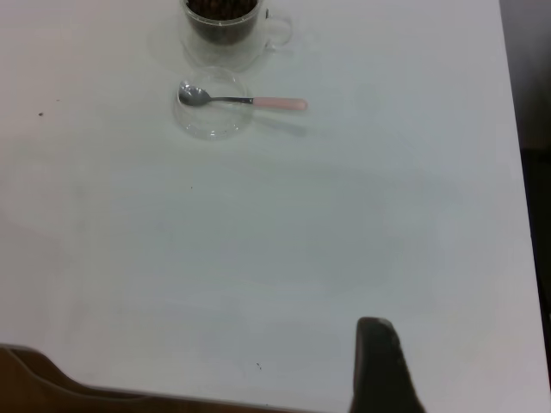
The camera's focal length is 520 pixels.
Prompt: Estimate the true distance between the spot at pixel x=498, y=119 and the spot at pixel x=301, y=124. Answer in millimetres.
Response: Approx. 219 mm.

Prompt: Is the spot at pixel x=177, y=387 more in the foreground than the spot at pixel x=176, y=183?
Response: Yep.

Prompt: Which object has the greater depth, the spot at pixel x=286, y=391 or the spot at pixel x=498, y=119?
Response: The spot at pixel x=498, y=119.

